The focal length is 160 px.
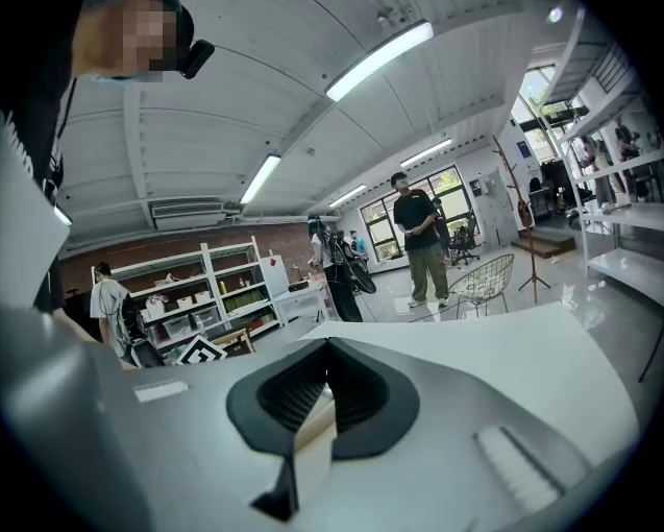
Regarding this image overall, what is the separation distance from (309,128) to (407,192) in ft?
4.85

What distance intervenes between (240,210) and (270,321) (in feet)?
8.61

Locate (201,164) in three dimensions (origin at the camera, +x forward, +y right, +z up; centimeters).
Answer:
(161.6, -187.0, 145.6)

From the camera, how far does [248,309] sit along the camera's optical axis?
8.949ft

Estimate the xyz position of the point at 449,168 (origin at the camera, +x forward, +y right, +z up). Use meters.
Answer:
(3.352, 3.279, 2.676)

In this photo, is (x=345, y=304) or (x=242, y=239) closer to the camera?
(x=345, y=304)

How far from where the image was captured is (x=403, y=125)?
6.983 ft

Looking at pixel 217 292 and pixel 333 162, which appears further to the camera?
pixel 333 162

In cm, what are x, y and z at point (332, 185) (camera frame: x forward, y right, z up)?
(381.4, 0.5, 209.9)

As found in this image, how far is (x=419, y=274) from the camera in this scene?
198.1cm

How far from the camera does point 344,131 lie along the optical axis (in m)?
2.08

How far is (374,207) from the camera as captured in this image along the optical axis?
4616 millimetres

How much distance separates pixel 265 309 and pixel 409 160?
176.55 inches

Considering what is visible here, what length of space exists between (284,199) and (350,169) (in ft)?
5.95

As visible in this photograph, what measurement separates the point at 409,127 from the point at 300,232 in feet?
12.87

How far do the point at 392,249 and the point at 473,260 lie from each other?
226.6 centimetres

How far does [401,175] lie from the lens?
1709 millimetres

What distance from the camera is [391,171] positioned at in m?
3.82

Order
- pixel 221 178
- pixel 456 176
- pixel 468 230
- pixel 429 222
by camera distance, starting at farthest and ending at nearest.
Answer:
pixel 456 176
pixel 468 230
pixel 221 178
pixel 429 222

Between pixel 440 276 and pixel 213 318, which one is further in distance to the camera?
pixel 213 318

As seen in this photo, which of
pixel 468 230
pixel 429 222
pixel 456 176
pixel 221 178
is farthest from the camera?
pixel 456 176

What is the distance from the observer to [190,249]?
2.60 metres

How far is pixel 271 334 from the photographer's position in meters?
2.80
